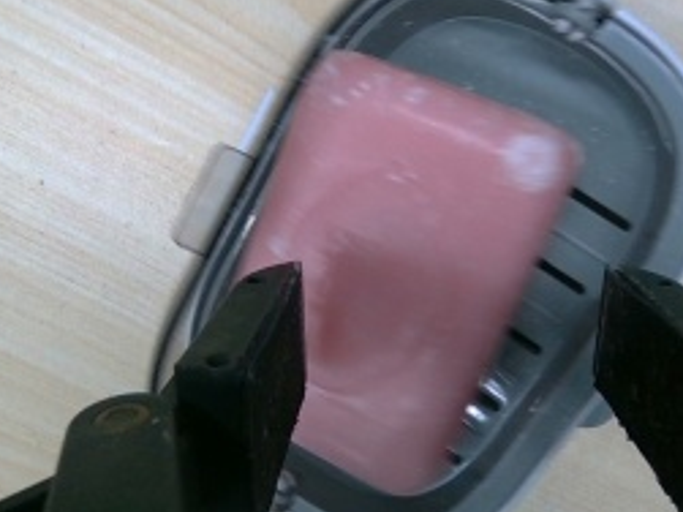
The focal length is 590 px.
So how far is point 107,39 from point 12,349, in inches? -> 3.9
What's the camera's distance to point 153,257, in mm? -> 181
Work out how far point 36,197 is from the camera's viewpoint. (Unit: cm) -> 18.1
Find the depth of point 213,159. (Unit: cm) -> 17.0
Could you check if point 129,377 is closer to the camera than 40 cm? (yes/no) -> Yes
